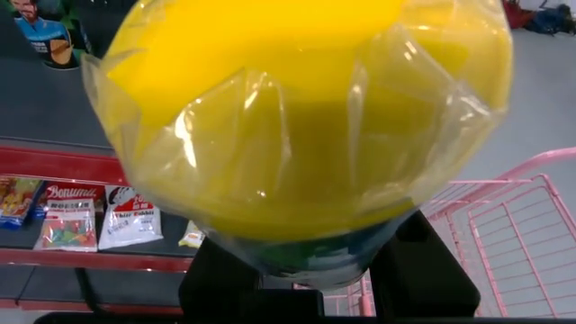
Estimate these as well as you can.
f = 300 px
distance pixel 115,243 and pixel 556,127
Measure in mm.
2691

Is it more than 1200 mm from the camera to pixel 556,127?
yes

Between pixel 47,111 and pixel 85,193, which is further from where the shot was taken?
pixel 85,193

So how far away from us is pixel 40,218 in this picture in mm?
675

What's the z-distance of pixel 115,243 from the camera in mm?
671

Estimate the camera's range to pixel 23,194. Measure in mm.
678

